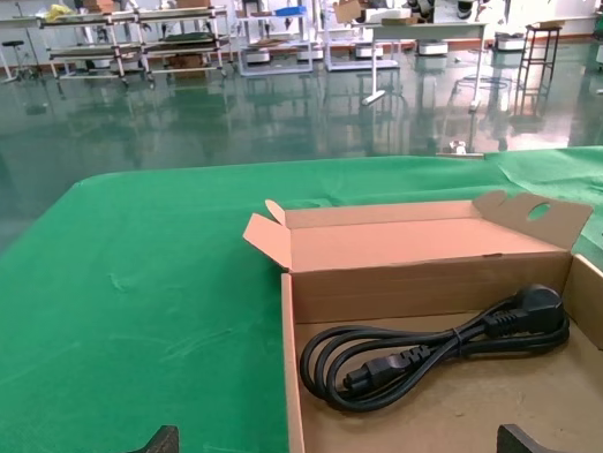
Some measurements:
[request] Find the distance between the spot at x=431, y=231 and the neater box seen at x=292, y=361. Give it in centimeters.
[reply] 25.1 cm.
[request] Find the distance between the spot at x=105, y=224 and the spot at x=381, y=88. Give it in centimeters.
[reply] 386.5 cm.
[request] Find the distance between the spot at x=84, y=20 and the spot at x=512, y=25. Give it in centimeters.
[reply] 398.8 cm.
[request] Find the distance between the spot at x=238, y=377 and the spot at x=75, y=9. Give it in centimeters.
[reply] 533.6 cm.
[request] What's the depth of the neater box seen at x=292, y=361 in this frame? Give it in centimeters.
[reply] 27.4 cm.
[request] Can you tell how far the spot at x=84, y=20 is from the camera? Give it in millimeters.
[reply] 4382 mm.
